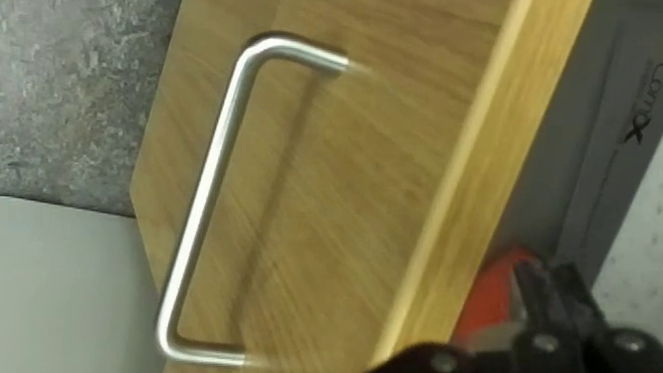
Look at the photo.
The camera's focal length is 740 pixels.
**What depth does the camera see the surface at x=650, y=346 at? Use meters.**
0.121

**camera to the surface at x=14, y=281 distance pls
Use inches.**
30.6

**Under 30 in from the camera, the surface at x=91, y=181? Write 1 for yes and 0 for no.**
0

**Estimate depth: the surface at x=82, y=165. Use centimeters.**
99.0

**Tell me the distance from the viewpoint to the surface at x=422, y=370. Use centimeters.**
11.5

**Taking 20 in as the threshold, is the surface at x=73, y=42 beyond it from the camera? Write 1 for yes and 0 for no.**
1

